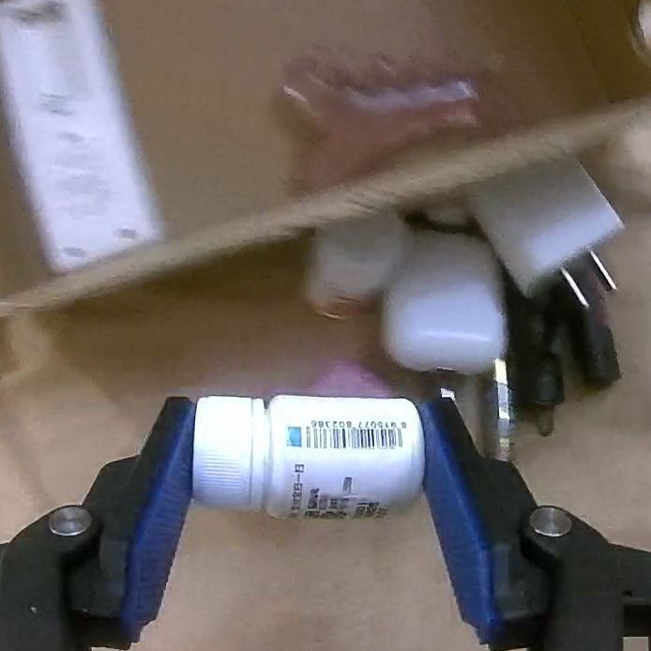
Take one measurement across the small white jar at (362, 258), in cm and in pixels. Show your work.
Physical size ≈ 4.1 cm
Opposite edges: (305, 282), (410, 240)
Size in the image = √((410 − 305)² + (282 − 240)²) = 113 px
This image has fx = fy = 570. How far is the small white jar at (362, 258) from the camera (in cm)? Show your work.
Distance from the camera = focal length × physical size ÷ size in the image = 570 × 4.1 ÷ 113 = 20.7 cm
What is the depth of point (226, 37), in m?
0.235
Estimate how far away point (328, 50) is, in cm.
23.6
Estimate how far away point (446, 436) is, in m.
0.100
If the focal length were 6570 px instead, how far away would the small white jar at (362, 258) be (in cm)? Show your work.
Distance from the camera = focal length × physical size ÷ size in the image = 6570 × 4.1 ÷ 113 = 238.4 cm
